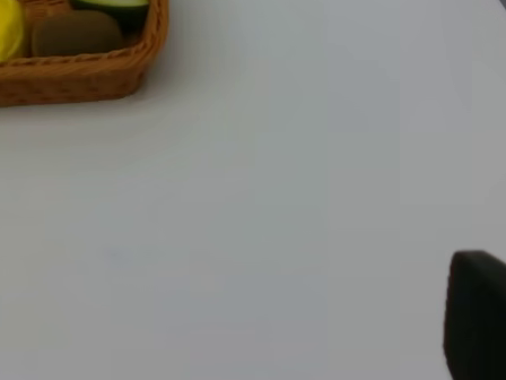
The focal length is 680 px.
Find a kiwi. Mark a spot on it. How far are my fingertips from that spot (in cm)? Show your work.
Where the fingertips would meet: pixel (207, 293), depth ≈ 12.0 cm
Kiwi: pixel (78, 32), depth ≈ 58.6 cm
Ahead = object depth - fingertip depth = 58.6 - 12.0 = 46.6 cm
Right of the fingertips ≈ -9.3 cm
Down from the fingertips ≈ -10.5 cm
Distance = √(ahead² + right² + down²) = √(46.6² + (-9.3)² + (-10.5)²) = 48.7 cm
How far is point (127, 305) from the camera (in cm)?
45.9
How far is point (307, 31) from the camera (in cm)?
63.8
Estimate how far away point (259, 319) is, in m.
0.44
